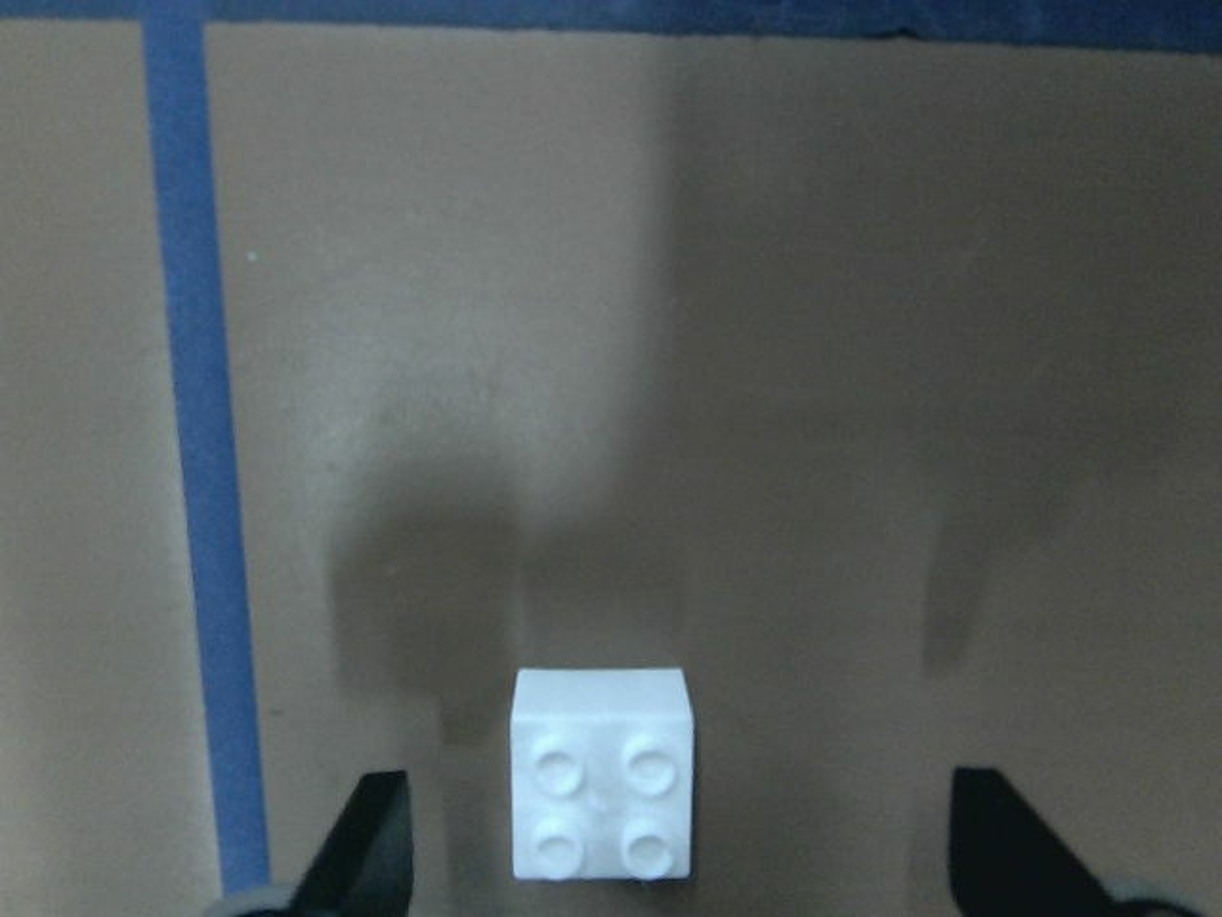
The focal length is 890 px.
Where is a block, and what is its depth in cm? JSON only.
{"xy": [602, 799], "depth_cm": 16.3}
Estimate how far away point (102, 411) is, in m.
0.17
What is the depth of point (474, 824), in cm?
19.0
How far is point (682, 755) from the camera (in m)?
0.16
